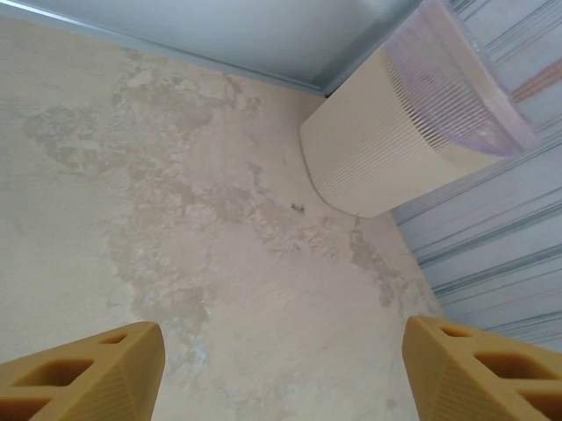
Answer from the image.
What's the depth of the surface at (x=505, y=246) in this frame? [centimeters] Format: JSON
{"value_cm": 70.2}
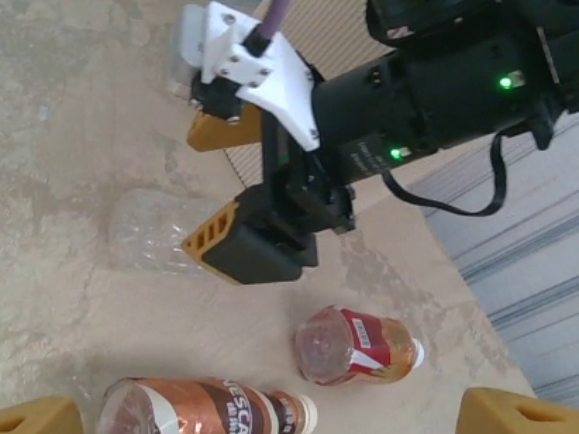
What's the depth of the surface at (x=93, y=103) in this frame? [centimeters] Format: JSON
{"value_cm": 45.5}
